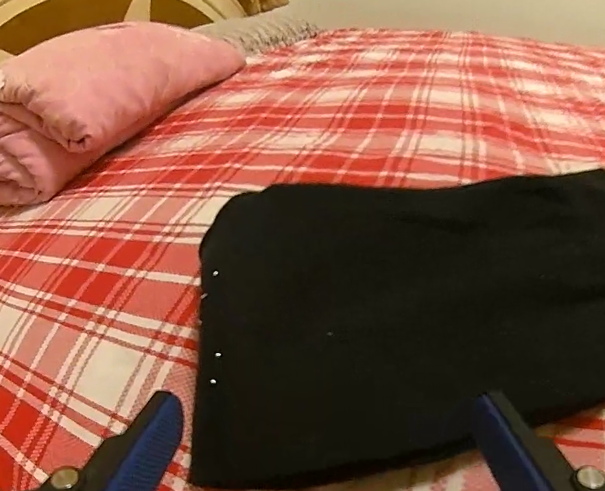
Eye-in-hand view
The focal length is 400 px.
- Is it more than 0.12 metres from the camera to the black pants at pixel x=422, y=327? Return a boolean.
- true
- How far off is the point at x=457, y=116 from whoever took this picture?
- about 0.456 metres
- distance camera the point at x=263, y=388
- about 0.151 metres
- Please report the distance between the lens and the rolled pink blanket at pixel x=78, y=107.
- about 0.430 metres
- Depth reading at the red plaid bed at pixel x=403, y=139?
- about 0.415 metres
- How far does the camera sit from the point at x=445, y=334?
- about 0.163 metres
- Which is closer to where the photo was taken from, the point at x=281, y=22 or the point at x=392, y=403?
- the point at x=392, y=403
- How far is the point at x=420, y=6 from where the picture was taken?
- about 1.624 metres
